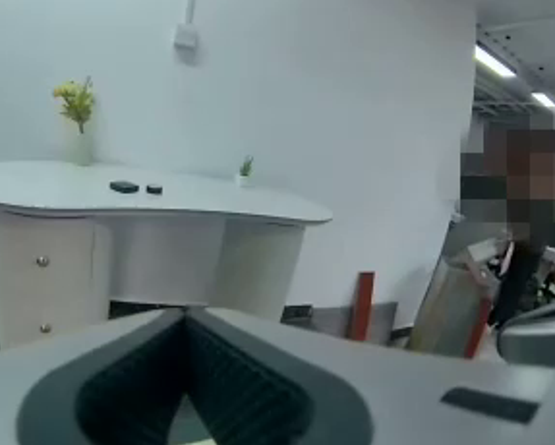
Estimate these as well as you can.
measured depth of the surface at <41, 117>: 853 mm
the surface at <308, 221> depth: 923 mm
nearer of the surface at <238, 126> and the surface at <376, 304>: the surface at <238, 126>
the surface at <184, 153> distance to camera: 1178 mm
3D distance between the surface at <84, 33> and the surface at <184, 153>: 672 mm
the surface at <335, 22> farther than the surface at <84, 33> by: 468 mm
